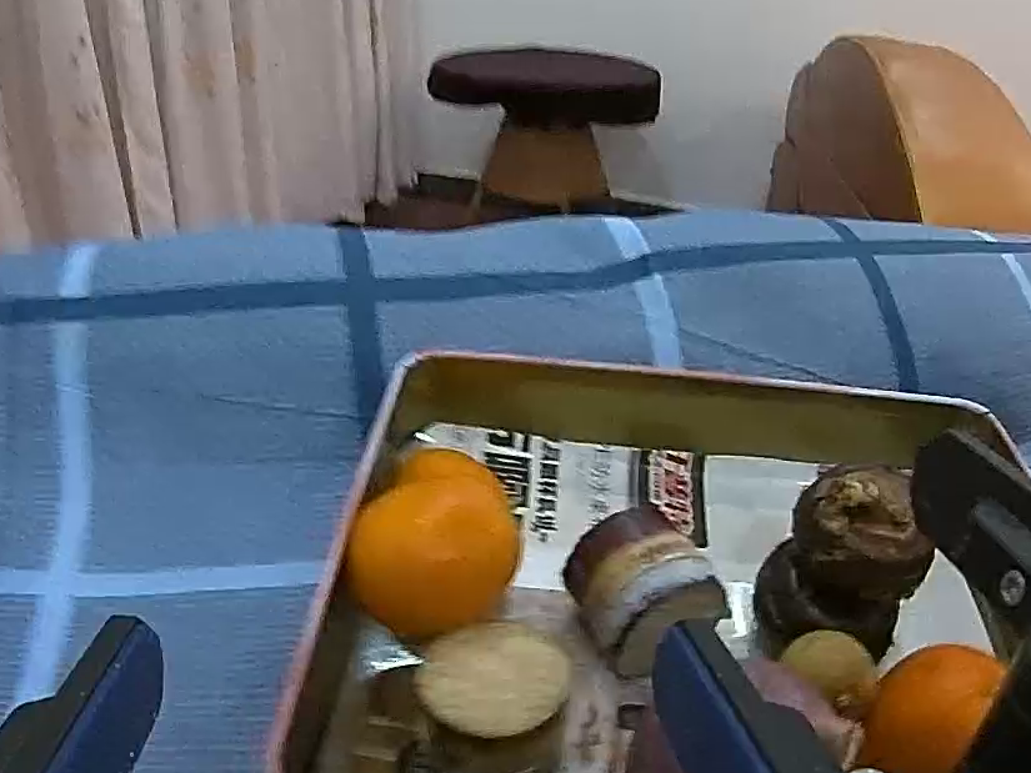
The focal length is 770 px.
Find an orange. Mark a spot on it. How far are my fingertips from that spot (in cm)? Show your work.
Where the fingertips would meet: at (401, 624), depth ≈ 13.1 cm
Orange: at (433, 552), depth ≈ 16.7 cm
Forward = object depth − fingertip depth = 16.7 − 13.1 = 3.6 cm
Right of the fingertips ≈ 0.7 cm
Down from the fingertips ≈ -0.7 cm
Straight-line distance = √(forward² + right² + down²) = √(3.6² + 0.7² + (-0.7)²) = 3.7 cm
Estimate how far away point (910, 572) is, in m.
0.157
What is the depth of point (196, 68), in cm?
145.2
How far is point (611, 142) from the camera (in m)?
2.321
